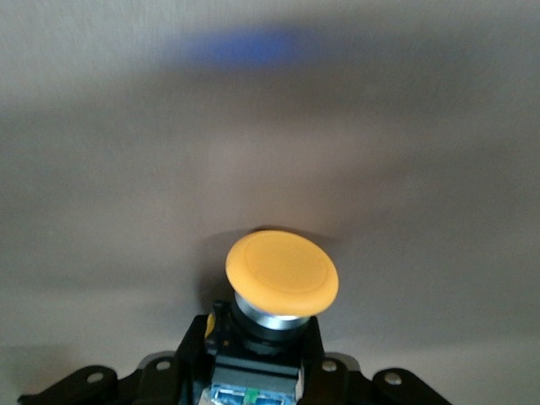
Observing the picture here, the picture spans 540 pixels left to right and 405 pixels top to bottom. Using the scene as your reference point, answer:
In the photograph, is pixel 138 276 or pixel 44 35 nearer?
pixel 44 35

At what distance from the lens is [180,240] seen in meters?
0.144

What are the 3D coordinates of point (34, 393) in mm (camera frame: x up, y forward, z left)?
(-99, 190, 122)

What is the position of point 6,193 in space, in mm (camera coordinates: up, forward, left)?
(3, 137, 98)

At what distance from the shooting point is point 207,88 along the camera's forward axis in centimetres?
11.8

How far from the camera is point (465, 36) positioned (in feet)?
0.357

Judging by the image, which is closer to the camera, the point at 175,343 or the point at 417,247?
the point at 417,247

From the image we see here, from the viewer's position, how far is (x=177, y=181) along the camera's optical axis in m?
0.133

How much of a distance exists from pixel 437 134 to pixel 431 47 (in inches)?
1.12

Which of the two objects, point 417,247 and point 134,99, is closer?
point 134,99

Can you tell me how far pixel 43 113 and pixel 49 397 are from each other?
0.088m

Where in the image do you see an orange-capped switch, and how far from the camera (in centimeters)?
(281,289), 12.3 centimeters

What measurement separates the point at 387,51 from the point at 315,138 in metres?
0.035

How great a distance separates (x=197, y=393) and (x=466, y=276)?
0.116 metres

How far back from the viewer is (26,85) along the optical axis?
12.0 cm

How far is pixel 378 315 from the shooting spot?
159 millimetres

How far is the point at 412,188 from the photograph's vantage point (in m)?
0.132

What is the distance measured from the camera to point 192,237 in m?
0.144
